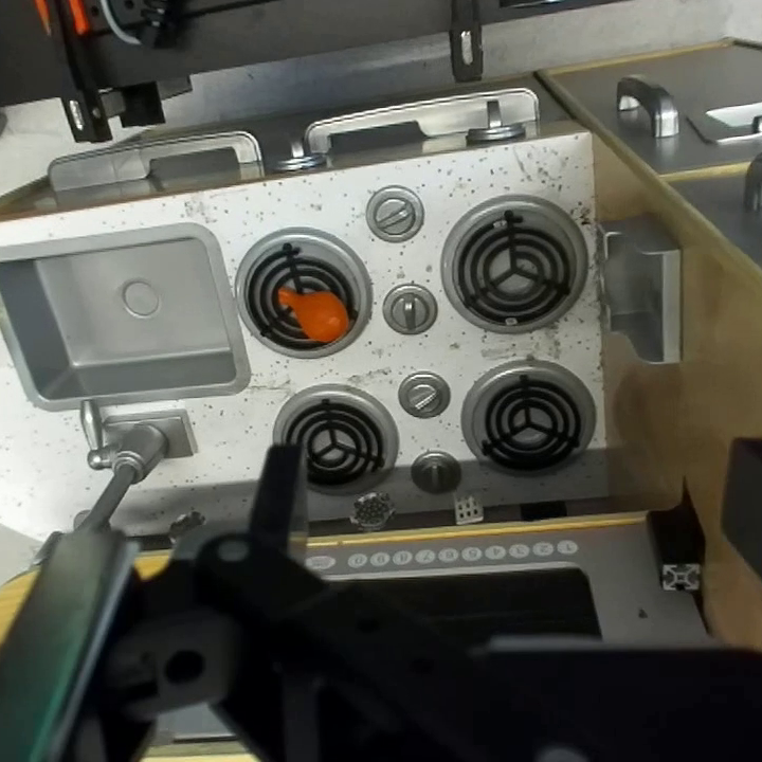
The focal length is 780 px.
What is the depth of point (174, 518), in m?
0.876
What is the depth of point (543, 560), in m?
0.519
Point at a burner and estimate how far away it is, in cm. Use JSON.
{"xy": [512, 266], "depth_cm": 70.8}
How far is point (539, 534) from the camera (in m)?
0.543
